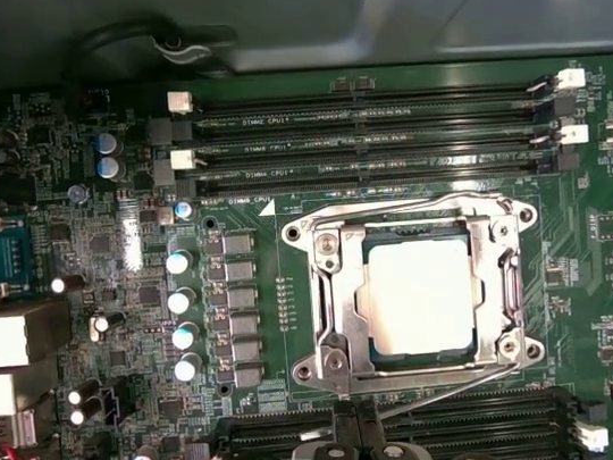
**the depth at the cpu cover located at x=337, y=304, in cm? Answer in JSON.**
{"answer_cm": 17.3}

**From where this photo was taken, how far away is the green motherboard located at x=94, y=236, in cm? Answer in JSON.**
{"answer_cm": 17.6}

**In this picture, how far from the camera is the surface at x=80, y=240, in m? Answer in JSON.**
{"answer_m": 0.176}

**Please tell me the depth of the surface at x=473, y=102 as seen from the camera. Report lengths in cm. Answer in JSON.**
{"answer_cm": 17.5}

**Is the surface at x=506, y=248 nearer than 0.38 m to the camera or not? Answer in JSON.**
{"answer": true}

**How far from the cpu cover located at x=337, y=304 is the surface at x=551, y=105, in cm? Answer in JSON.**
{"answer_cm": 10.9}

